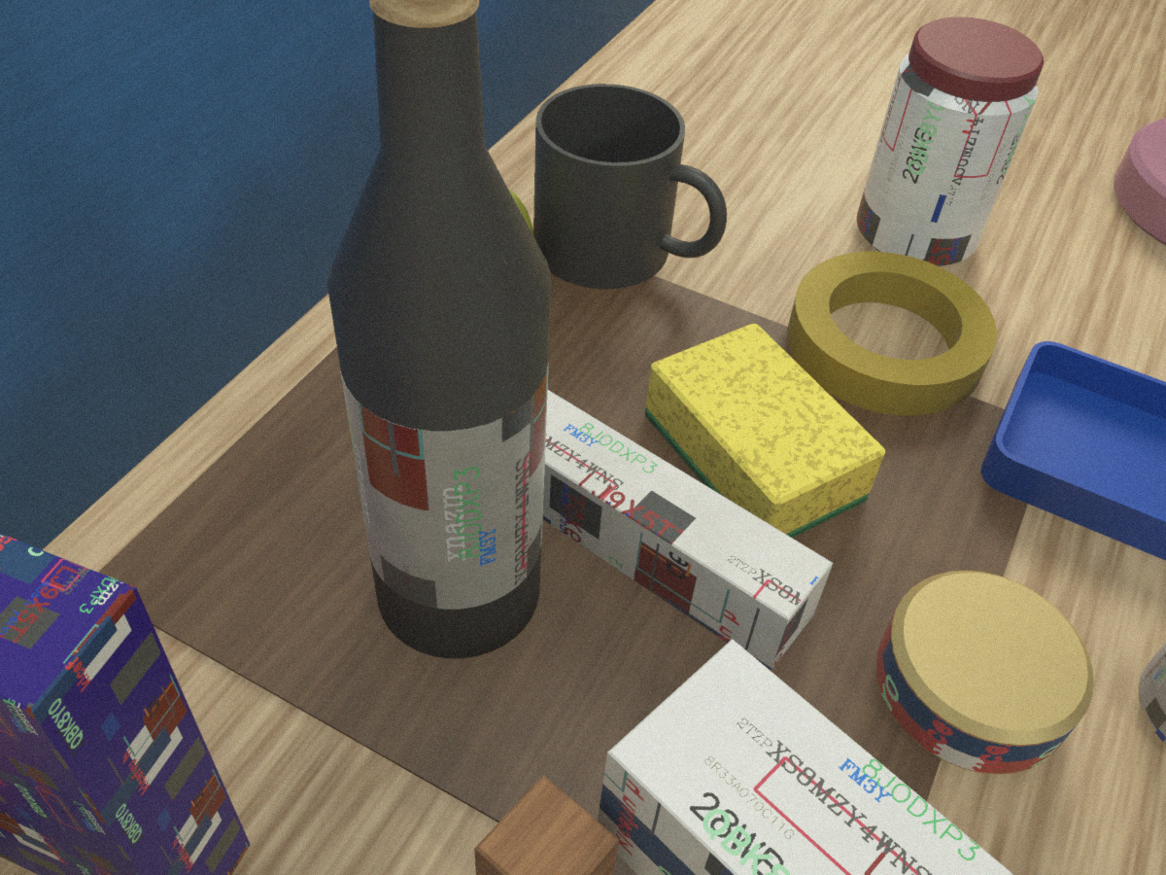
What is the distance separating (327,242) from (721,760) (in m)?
0.823

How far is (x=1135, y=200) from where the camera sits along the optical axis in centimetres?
73.0

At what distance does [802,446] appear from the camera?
1.729ft

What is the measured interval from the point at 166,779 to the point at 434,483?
13.0 centimetres

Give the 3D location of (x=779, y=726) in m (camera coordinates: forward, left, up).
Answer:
(0.391, -0.071, -0.104)

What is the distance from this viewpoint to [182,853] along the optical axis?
1.216ft

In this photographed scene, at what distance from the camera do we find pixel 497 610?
0.465 metres

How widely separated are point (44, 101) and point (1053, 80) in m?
0.750

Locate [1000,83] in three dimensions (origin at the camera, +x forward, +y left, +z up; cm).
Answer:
(59.6, -22.9, 19.5)

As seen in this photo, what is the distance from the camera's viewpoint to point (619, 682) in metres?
0.480

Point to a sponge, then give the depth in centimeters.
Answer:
[762, 431], 53.3 centimeters

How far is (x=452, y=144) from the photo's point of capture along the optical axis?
0.317 meters

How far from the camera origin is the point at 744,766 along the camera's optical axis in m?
0.380

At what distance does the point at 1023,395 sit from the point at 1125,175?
0.236 meters

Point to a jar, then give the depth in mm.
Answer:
(948,138), 621 mm

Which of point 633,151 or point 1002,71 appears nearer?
point 1002,71

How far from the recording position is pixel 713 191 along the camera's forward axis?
2.013 ft

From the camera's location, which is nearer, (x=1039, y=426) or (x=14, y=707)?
(x=14, y=707)

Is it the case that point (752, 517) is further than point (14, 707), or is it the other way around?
point (752, 517)
